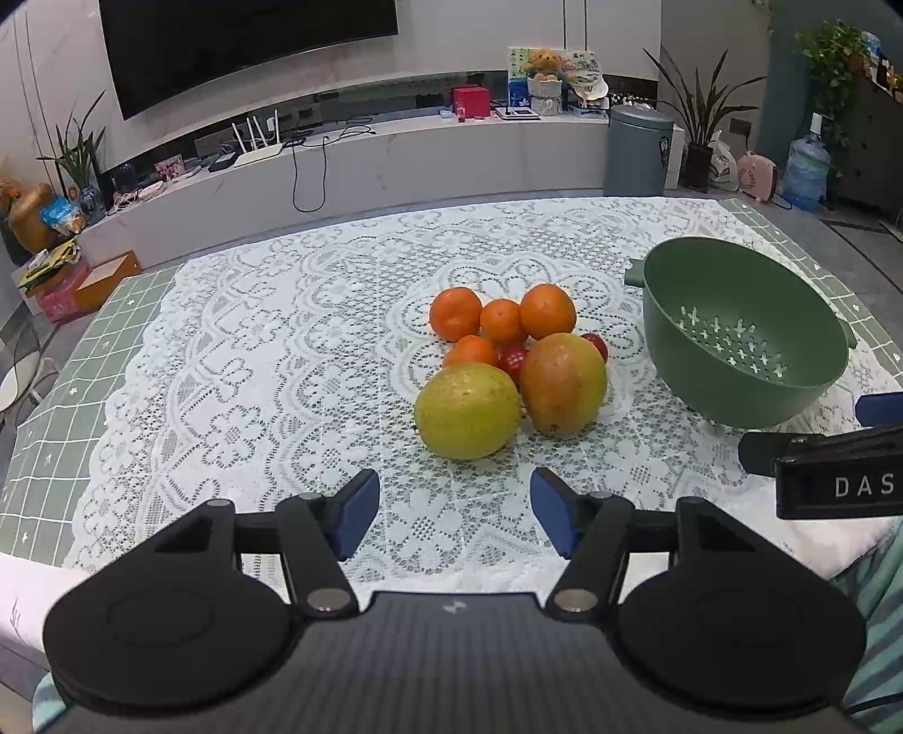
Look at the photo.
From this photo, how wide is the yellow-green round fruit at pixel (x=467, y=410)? 7 cm wide.
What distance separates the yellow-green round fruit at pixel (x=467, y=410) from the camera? About 25 cm.
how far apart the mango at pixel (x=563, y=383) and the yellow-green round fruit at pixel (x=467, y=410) approx 7 cm
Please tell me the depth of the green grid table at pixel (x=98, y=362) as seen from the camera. It's about 40 cm away.
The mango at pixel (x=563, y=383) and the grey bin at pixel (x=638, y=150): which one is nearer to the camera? The mango.
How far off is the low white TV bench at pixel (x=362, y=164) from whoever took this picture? The depth is 140 cm.
